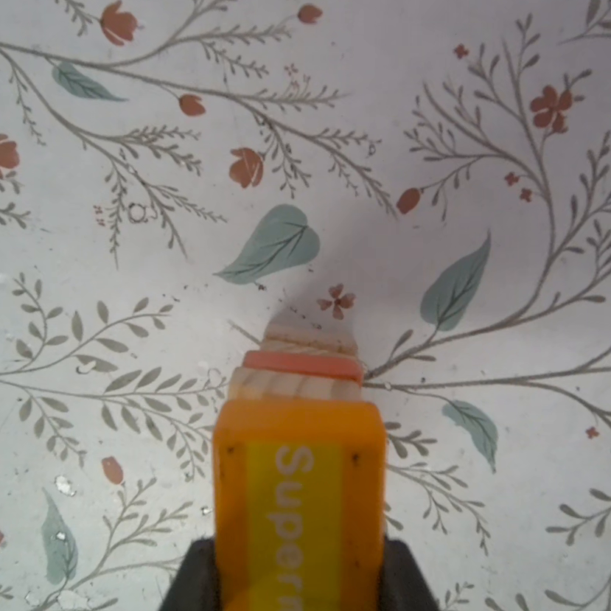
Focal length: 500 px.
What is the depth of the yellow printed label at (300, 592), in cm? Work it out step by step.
Actual span ≈ 1.5 cm
Endpoints: (248, 592), (340, 592)
Span in the image = 340 - 248 = 92 px
Depth = focal length * actual span / span in the image = 500 * 1.5 / 92 = 8.2 cm
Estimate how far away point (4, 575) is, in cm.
17.3
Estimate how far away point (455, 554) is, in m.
0.172
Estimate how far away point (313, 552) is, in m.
0.080
